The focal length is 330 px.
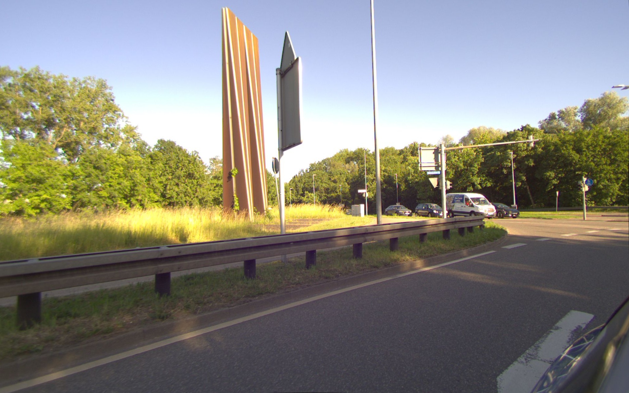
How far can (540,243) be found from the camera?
33.6ft

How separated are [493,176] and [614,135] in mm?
15647

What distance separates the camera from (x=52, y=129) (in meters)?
62.9

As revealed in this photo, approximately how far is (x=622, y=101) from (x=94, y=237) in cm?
7781

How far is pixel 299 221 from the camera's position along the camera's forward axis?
65.3ft

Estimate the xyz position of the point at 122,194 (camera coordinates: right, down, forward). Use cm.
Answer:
(-2769, 23, 4796)

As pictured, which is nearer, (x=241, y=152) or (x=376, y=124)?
(x=376, y=124)

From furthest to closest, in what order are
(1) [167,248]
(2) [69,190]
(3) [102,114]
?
1. (3) [102,114]
2. (2) [69,190]
3. (1) [167,248]

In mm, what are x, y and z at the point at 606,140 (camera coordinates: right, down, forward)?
(39330, -6596, 43174)

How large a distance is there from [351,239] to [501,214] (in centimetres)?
3071

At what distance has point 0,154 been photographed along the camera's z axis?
38.0 meters

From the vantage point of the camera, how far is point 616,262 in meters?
7.46

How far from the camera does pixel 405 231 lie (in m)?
7.53

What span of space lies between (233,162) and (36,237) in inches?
433

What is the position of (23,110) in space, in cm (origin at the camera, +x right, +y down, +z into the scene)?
(-5168, -1431, 5849)

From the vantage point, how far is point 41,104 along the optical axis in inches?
2128

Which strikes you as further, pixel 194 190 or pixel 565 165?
pixel 194 190

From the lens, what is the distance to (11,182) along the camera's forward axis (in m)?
37.6

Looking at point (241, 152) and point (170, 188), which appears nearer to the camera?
point (241, 152)

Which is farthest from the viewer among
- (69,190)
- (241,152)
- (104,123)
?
(104,123)

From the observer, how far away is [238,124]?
18.6m

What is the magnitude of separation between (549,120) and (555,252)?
227 feet

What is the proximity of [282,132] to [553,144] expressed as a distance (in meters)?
53.2
